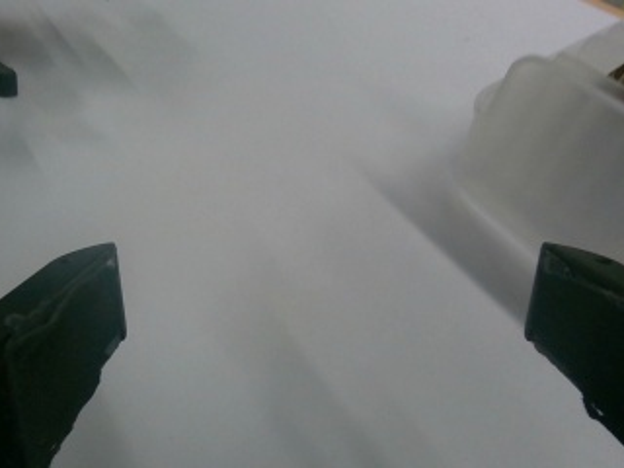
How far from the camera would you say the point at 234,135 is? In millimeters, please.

About 258 mm from the camera.

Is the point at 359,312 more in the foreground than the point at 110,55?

yes

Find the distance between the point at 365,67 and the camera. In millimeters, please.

About 305 mm.

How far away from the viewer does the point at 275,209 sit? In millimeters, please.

229 mm from the camera.

